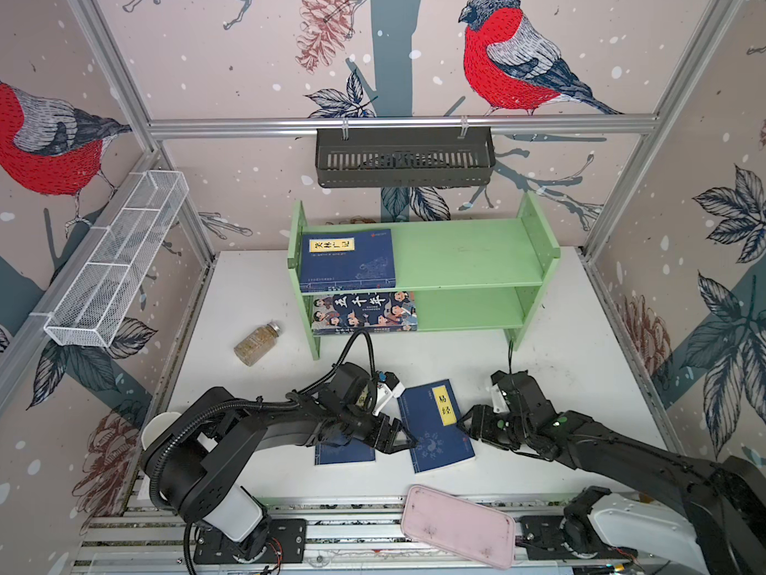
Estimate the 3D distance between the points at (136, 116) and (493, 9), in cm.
79.8
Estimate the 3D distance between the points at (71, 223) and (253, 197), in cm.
44.6
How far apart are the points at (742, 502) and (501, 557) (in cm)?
38.9
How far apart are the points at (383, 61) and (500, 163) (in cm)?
39.5
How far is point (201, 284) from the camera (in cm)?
122.3
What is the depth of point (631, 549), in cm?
58.2
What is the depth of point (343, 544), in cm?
74.7
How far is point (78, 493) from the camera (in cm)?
74.0
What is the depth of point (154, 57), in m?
0.847
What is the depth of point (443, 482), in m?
0.819
